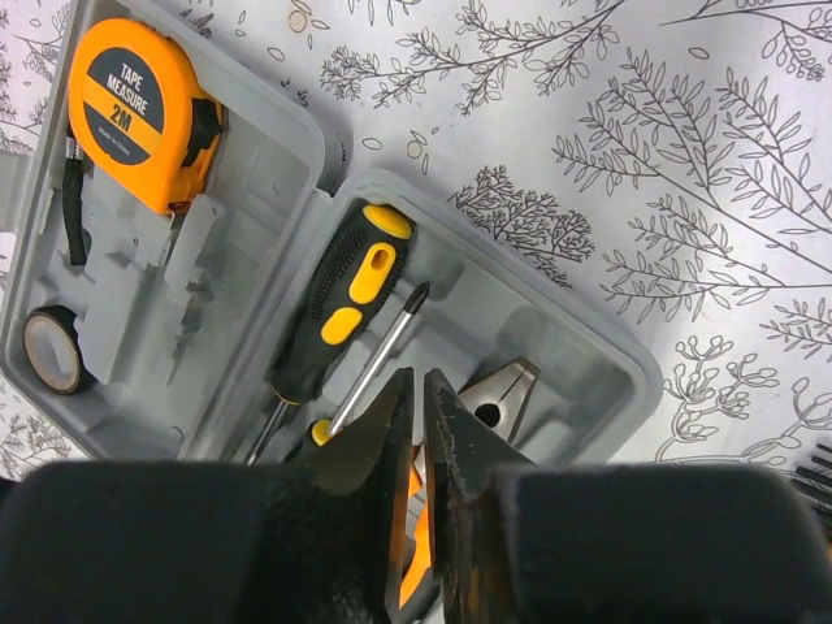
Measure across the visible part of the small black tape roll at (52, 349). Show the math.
True span ≈ 4.3 cm
Edge pixels: (42, 308), (69, 394)
Span in pixels = √((69 - 42)² + (394 - 308)²) = 90 px
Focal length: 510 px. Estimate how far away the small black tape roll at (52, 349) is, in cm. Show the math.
Depth = focal length · true span / span in pixels = 510 · 4.3 / 90 = 24.4 cm
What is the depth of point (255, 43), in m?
0.190
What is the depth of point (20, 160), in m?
0.247
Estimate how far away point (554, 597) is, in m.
0.029
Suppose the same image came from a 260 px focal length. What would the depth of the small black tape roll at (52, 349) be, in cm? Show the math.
Depth = focal length · true span / span in pixels = 260 · 4.3 / 90 = 12.4 cm
